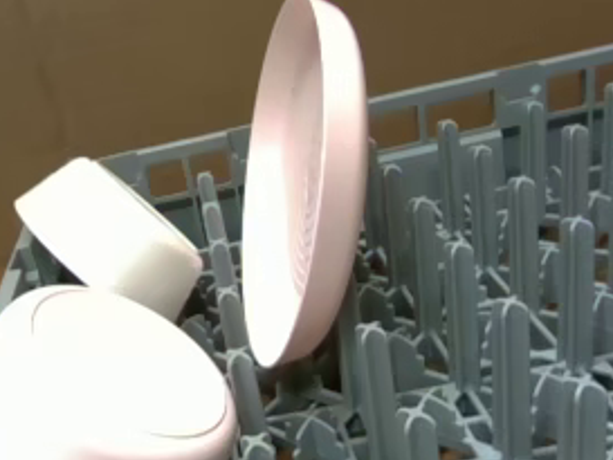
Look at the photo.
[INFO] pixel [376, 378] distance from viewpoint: 0.30 metres.
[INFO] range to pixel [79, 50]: 0.56 metres.
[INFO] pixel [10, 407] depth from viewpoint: 0.23 metres.
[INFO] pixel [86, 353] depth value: 0.25 metres.
